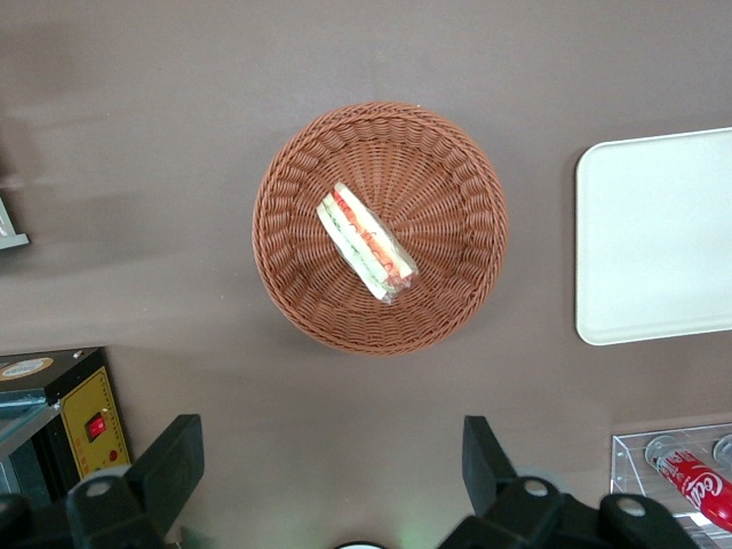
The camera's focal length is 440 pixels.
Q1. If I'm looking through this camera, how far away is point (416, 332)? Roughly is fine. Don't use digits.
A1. fifty-five centimetres

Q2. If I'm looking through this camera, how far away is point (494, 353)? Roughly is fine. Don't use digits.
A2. sixty-one centimetres

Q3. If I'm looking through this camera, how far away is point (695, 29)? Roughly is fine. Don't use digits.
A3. fifty-two centimetres

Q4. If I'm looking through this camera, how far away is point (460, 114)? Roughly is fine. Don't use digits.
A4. fifty-three centimetres

